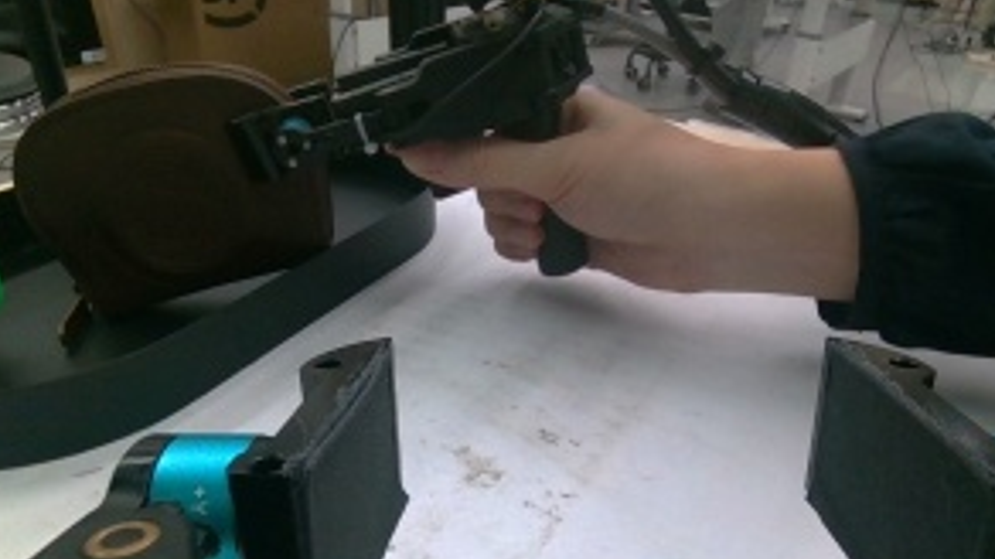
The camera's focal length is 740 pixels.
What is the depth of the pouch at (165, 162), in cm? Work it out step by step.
Real size ~ 8.4 cm
Edges: (139, 72), (202, 288)
Size in pixels = sqrt((202 - 139)**2 + (288 - 72)**2) = 225 px
Distance = focal length * real size / size in pixels = 740 * 8.4 / 225 = 27.6 cm
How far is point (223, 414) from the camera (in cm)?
26.5
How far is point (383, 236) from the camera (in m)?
0.348
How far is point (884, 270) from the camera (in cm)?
28.7
